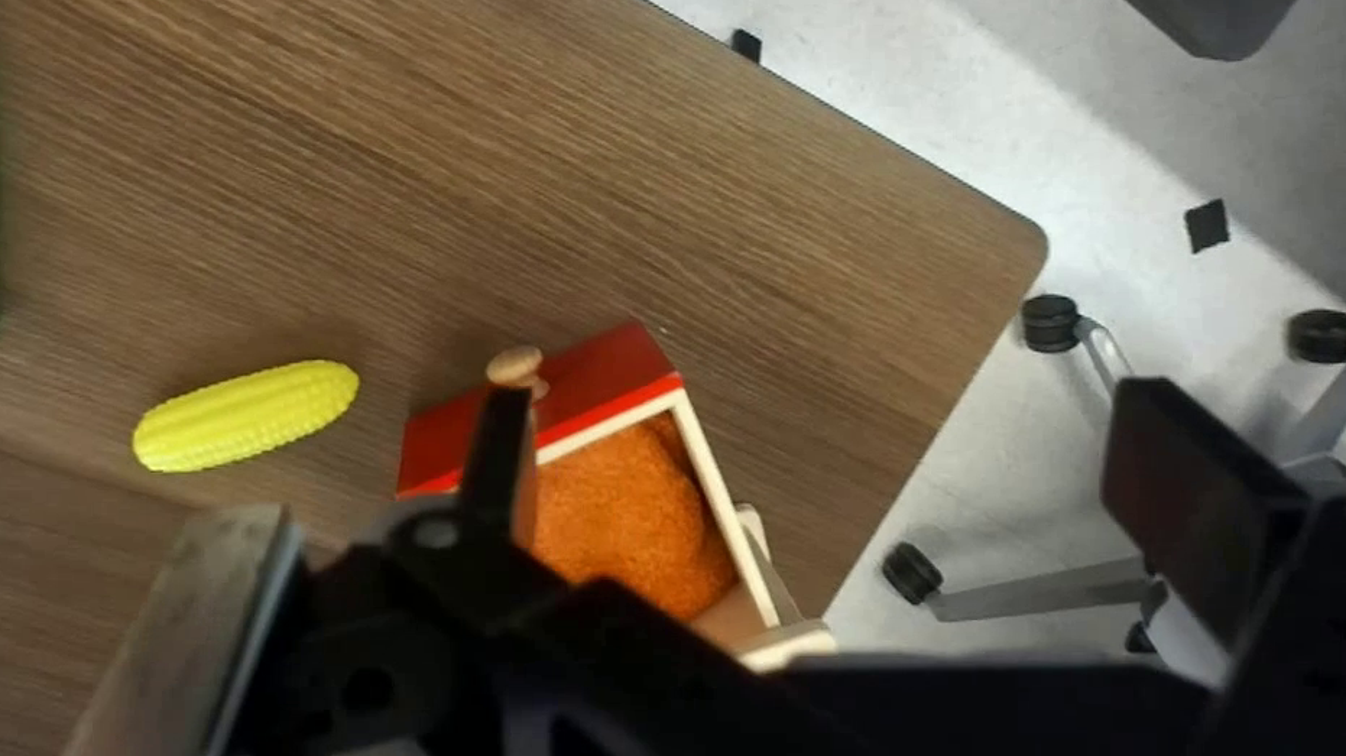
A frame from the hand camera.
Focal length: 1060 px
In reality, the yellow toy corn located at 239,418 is 33 mm wide.
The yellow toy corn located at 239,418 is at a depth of 438 mm.
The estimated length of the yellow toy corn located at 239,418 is 94 mm.
